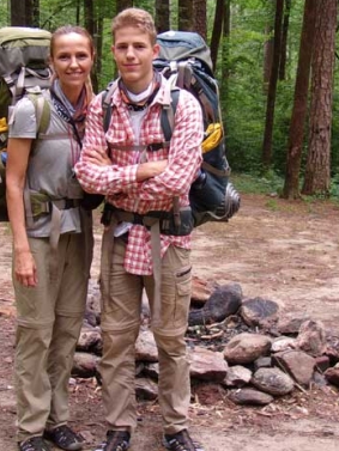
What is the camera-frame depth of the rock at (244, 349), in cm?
466.4
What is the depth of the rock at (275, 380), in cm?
441.0
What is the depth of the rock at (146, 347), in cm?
447.9
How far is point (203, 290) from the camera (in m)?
5.715
